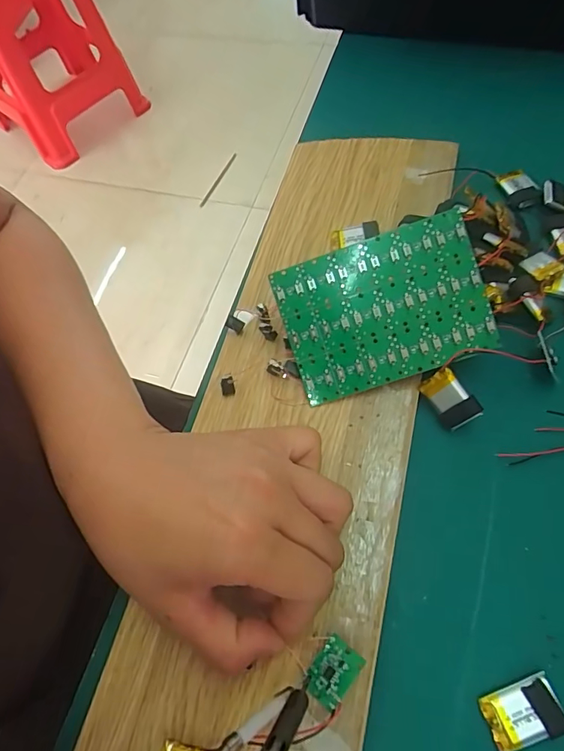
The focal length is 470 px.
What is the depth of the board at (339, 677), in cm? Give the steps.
Opposite edges: (349, 646), (314, 699)
Real size ≈ 2.8 cm
Size in the image = sqrt((349 - 314)^2 + (699 - 646)^2) = 64 px
Depth = focal length * real size / size in the image = 470 * 2.8 / 64 = 20.6 cm
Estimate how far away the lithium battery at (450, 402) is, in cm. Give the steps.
Opposite edges: (433, 373), (467, 423)
Real size ≈ 3.3 cm
Size in the image = sqrt((467 - 433)^2 + (423 - 373)^2) = 60 px
Depth = focal length * real size / size in the image = 470 * 3.3 / 60 = 25.9 cm
